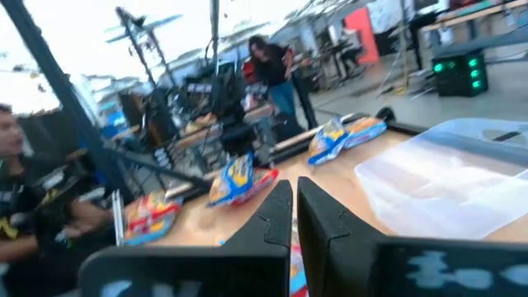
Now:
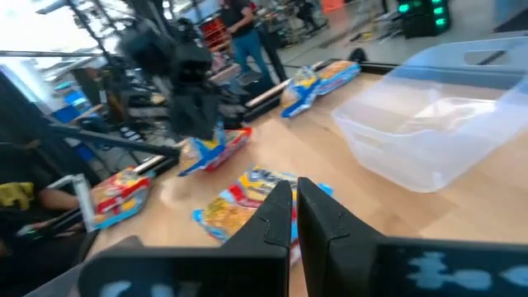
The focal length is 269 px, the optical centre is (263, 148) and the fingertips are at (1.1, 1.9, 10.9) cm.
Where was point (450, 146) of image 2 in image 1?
[463, 215]
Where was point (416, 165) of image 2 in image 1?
[430, 228]
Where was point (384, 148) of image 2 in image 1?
[400, 208]
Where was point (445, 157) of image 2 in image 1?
[459, 224]
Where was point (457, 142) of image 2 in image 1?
[471, 212]
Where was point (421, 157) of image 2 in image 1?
[435, 221]
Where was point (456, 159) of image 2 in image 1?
[470, 228]
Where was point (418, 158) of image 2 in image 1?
[433, 222]
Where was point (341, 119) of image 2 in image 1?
[363, 174]
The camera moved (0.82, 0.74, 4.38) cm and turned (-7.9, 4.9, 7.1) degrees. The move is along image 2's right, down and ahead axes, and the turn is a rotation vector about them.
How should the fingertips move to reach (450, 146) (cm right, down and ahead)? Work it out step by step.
In image 1: (463, 215)
Lens distortion: small
Corrected for the turn = (463, 215) rotated by (7.9, -4.9, -7.1) degrees = (430, 152)
Disparity in x = 430 - 450 = -20 px
Pixels from centre = 430 - 263 = 167 px
Depth = (focal length * move right - pixels from centre * move ahead) / disparity = (269 * 0.82 - 167 * 4.38) / (-20) = (220.58 - 731.46) / (-20) = -510.88 / (-20) = 25.5 cm
Right of the camera ≈ 17.9 cm
Down from the camera ≈ -0.2 cm
Offset = (right, down, depth) - fingertips = (17.9, -0.2, 25.5) - (1.1, 1.9, 10.9) = (16.8, -2.1, 14.6) cm
Is that point where the fingertips would close? no
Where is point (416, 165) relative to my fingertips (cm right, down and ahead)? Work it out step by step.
In image 1: (430, 228)
Lens distortion: small
Corrected for the turn = (430, 228) rotated by (7.9, -4.9, -7.1) degrees = (402, 168)
Disparity in x = 402 - 416 = -14 px
Pixels from centre = 402 - 263 = 139 px
Depth = (focal length * move right - pixels from centre * move ahead) / disparity = (269 * 0.82 - 139 * 4.38) / (-14) = (220.58 - 608.82) / (-14) = -388.24 / (-14) = 27.7 cm
Right of the camera ≈ 15.9 cm
Down from the camera ≈ 1.8 cm
Offset = (right, down, depth) - fingertips = (15.9, 1.8, 27.7) - (1.1, 1.9, 10.9) = (14.8, -0.1, 16.8) cm
Is that point where the fingertips would close? no
